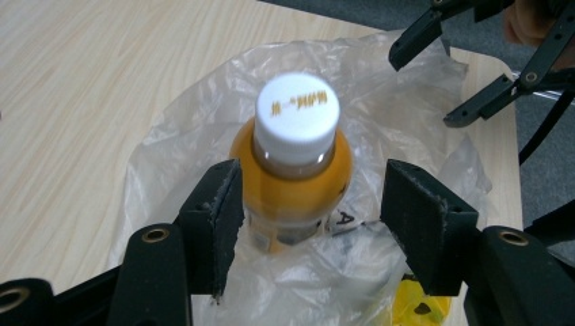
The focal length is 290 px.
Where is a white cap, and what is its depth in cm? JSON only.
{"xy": [299, 103], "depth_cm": 10.1}
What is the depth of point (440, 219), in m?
0.070
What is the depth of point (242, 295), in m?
0.172
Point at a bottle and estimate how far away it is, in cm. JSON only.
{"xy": [290, 147], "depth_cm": 10.0}
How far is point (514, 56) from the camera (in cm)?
114.7
